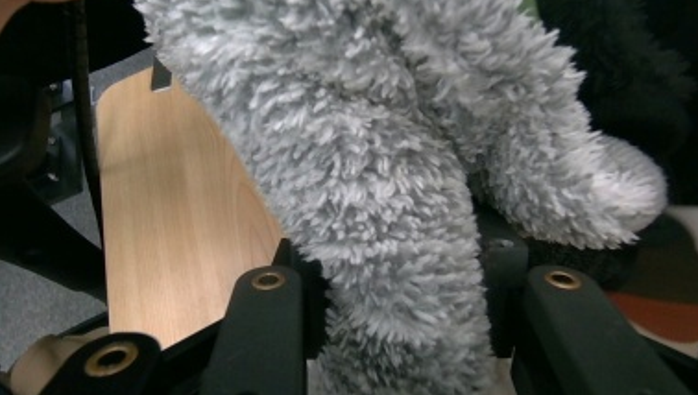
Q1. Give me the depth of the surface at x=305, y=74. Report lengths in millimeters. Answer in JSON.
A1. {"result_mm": 68}

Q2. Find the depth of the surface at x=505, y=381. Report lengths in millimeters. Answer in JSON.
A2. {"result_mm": 78}

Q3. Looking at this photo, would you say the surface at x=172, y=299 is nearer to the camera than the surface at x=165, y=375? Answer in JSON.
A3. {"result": false}

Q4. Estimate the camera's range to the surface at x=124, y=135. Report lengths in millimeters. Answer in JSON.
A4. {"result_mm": 377}

